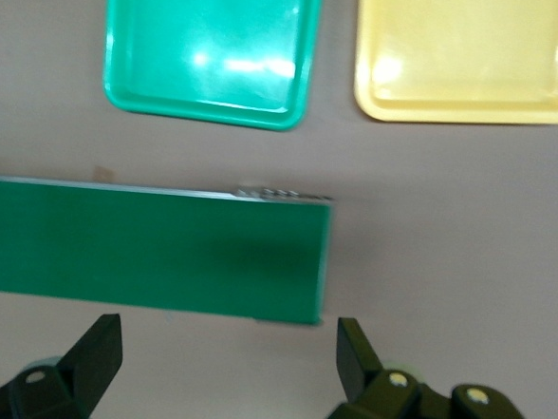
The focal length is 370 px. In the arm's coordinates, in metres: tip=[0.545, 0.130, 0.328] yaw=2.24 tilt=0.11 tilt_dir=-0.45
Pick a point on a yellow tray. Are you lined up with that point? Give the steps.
Yellow tray: pixel (457, 39)
Where the gripper would land: (268, 207)
Gap right in the picture ≈ 0.221 m
Gap up in the picture ≈ 0.190 m
Picture right, in the arm's axes = (cos(yaw), sin(yaw)) = (cos(2.24), sin(2.24)) = (-0.620, 0.784)
Picture up, in the arm's axes = (-sin(yaw), cos(yaw)) = (-0.784, -0.620)
Move = gap right × picture right + gap up × picture up = 0.221 × (-0.620, 0.784) + 0.190 × (-0.784, -0.620) = (-0.286, 0.055) m
Target = tip + move = (0.545, 0.130) + (-0.286, 0.055) = (0.259, 0.185) m
Length of the move = √((-0.286)² + 0.055²) = 0.291 m
Lined up (within 0.02 m)? 0.291 ≥ 0.02, so no
